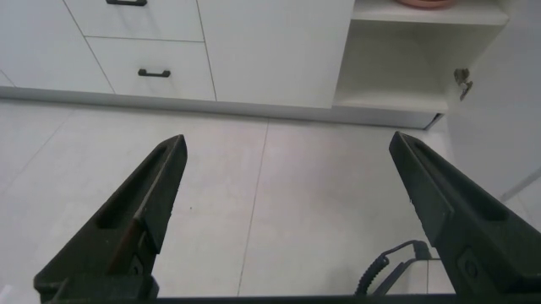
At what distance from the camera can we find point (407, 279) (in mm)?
644

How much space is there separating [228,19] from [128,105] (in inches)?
23.11

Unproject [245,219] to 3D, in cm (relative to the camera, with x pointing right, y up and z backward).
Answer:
(-6.2, -17.8, -76.9)

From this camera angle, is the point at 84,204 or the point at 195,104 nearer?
the point at 84,204

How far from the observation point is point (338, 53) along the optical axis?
758 mm

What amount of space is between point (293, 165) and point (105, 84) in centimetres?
69.6

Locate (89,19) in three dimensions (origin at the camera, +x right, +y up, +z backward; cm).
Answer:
(-49.6, 38.0, -75.6)

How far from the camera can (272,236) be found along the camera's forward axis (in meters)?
0.739

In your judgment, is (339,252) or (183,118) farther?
(183,118)

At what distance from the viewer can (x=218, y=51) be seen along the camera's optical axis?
78.8 cm

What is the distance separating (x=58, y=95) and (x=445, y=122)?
1404 millimetres

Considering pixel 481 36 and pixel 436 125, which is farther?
pixel 436 125

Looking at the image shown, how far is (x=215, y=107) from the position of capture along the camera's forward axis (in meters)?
1.022

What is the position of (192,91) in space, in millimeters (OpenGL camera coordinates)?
(-251, 215, -915)

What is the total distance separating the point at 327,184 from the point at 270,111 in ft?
1.122

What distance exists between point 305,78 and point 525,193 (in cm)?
61.6

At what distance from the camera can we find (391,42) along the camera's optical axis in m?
1.121

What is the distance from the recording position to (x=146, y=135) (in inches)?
38.30

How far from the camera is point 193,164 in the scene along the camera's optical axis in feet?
2.926

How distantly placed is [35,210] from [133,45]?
55.6 centimetres

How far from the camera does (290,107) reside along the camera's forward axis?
3.215 ft
